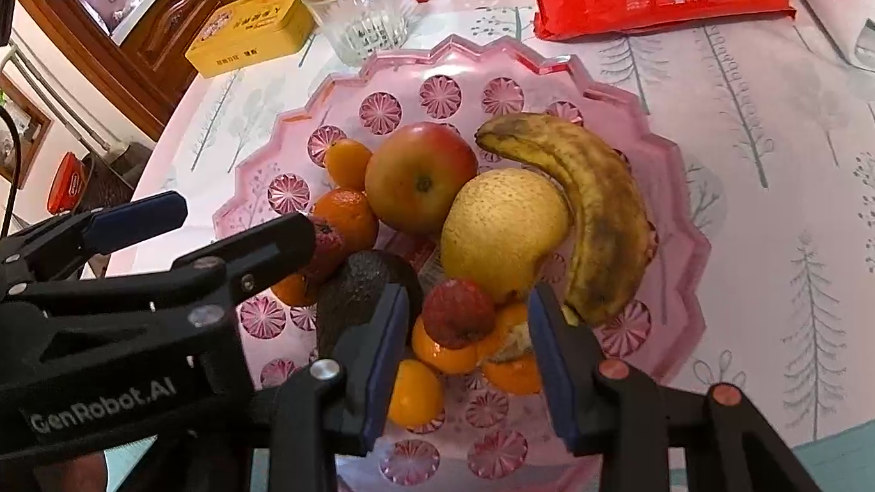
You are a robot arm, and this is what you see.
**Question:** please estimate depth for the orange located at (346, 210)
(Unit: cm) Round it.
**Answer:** 22cm

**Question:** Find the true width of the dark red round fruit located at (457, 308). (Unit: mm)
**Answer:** 33mm

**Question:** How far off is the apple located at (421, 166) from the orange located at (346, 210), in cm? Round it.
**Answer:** 5cm

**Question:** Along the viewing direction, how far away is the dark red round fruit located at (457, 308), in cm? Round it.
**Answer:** 16cm

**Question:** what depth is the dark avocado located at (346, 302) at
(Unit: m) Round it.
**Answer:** 0.19m

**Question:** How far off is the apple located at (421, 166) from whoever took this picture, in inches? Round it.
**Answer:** 8in

